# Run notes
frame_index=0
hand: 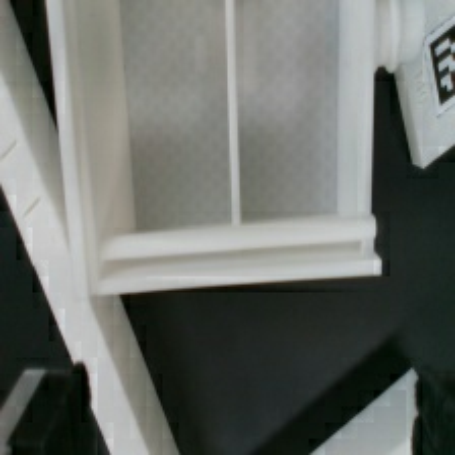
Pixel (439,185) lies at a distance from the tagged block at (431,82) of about 3.9 cm.
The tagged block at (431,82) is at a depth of 17.5 cm.
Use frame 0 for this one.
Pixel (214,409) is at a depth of 21.5 cm.
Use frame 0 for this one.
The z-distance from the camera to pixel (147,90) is 18.8 cm.
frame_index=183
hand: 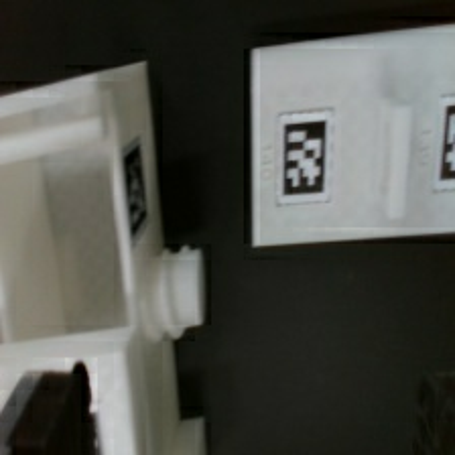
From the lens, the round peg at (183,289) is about 14.4 cm away.
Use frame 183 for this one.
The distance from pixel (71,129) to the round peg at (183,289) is 5.8 cm.
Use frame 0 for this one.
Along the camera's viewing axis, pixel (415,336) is 20.7 cm out.
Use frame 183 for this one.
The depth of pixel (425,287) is 17.7 cm.
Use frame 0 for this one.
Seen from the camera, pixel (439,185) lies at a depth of 19.4 cm.
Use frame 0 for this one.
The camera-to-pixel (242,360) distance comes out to 21.0 cm.
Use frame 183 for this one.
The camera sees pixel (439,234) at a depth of 17.1 cm.
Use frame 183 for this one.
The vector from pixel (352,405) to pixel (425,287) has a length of 5.6 cm.
